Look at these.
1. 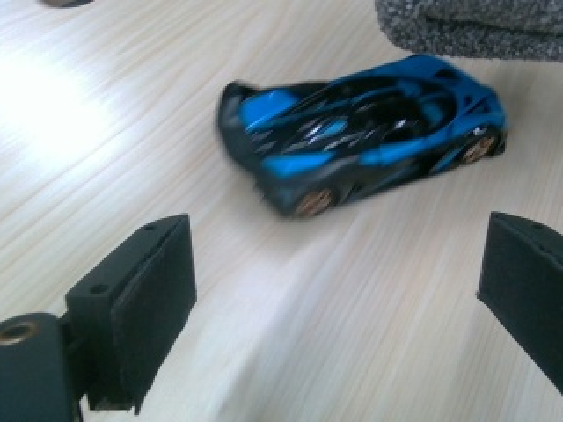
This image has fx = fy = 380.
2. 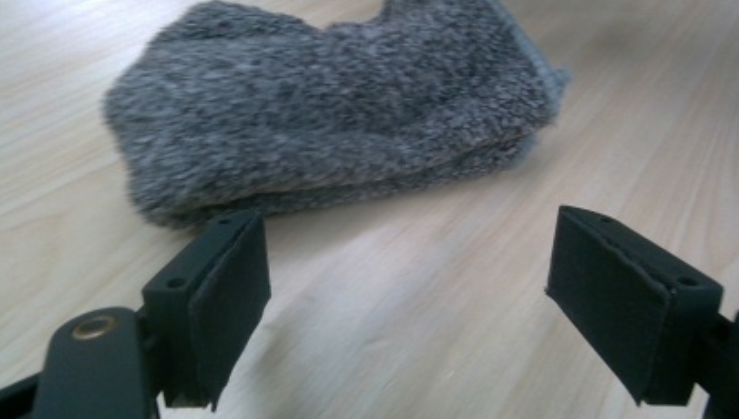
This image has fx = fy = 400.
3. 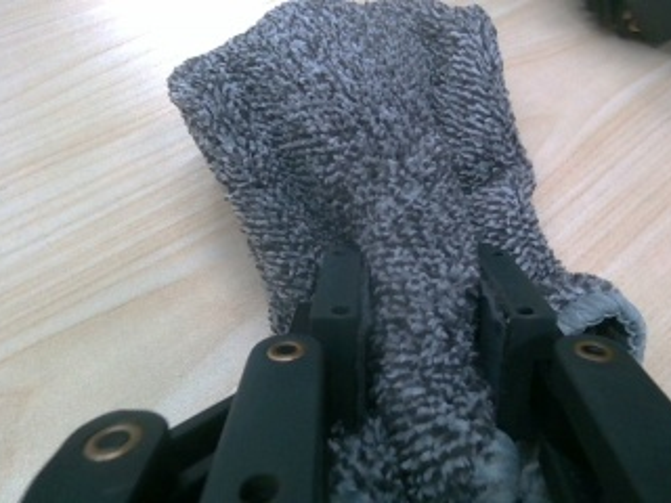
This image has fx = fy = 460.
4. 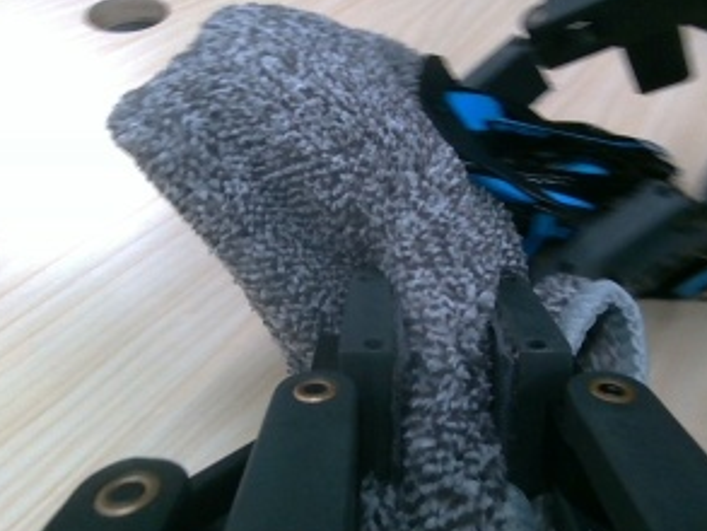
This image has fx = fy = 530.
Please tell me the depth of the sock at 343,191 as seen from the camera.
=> Maybe 99 mm.
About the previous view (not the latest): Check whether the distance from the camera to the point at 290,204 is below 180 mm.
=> Yes
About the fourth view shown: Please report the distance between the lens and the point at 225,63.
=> That's 104 mm.
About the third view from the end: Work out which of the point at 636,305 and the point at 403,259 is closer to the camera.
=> Looks like the point at 636,305.
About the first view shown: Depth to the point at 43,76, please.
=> 246 mm, roughly.
